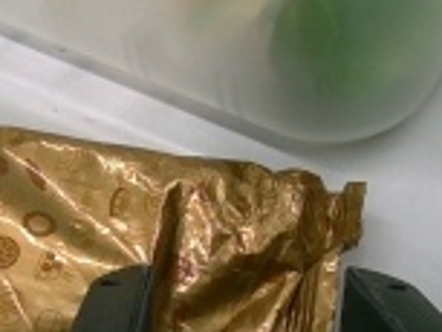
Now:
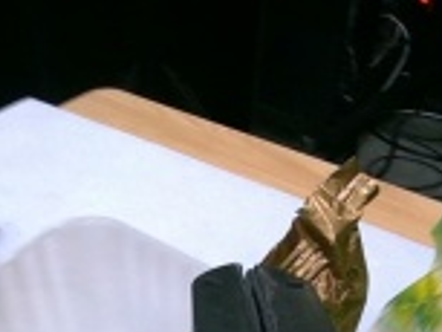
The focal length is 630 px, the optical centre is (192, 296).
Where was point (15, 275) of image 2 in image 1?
out of view
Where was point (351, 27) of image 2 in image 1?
out of view
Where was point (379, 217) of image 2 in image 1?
out of view
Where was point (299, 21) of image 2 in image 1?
out of view
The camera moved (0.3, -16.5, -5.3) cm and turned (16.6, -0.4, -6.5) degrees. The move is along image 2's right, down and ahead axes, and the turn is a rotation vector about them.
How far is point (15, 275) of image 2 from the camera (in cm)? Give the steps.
Match in image 1: out of view, so can't triangulate
Depth ≈ 28.5 cm
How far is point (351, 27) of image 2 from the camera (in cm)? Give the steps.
Match in image 1: out of view, so can't triangulate
Depth ≈ 158.9 cm
